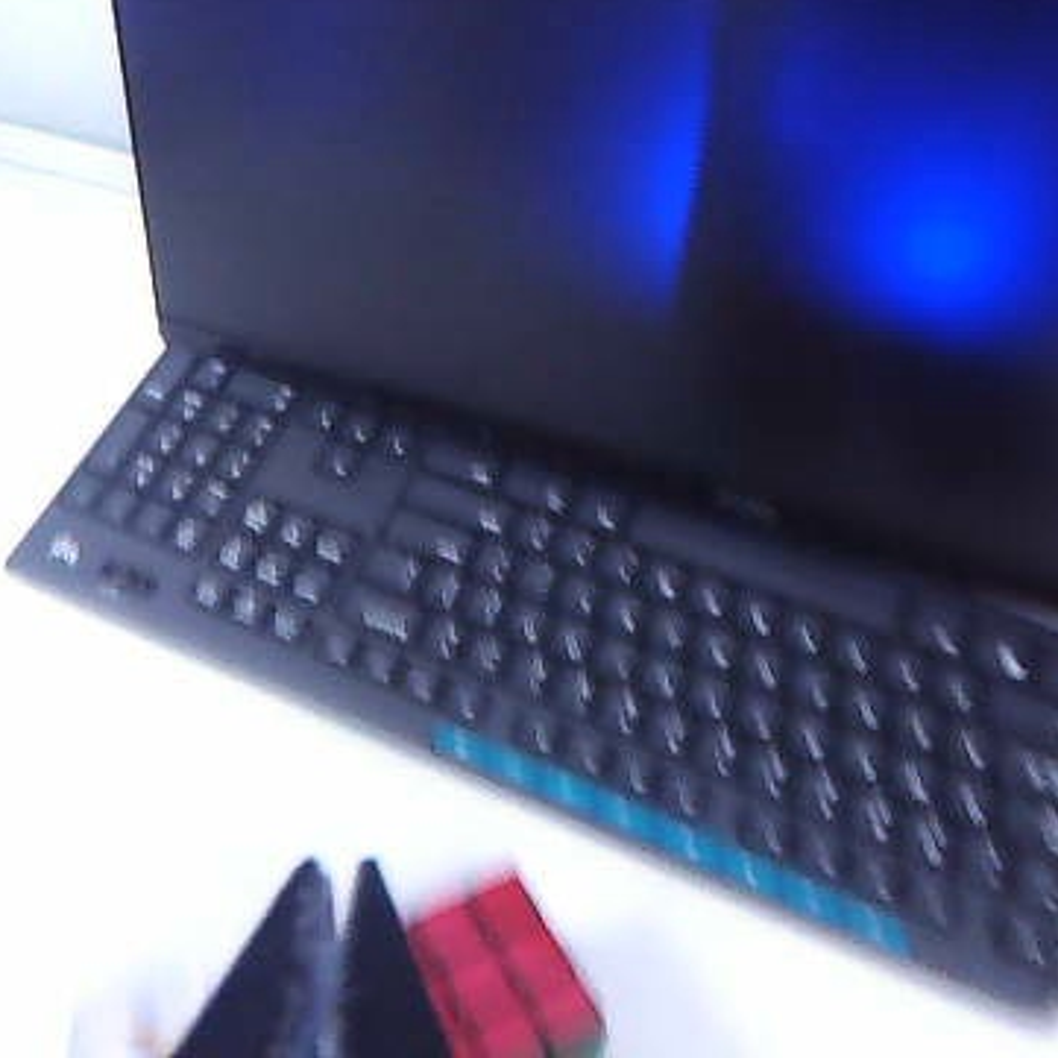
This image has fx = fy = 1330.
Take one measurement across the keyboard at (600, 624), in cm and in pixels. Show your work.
Real span ≈ 13.7 cm
Edges: (529, 796), (655, 493)
Apparent span = √((655 − 529)² + (796 − 493)²) = 328 px
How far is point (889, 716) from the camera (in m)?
0.497
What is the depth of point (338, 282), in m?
0.560
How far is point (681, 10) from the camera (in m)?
0.418
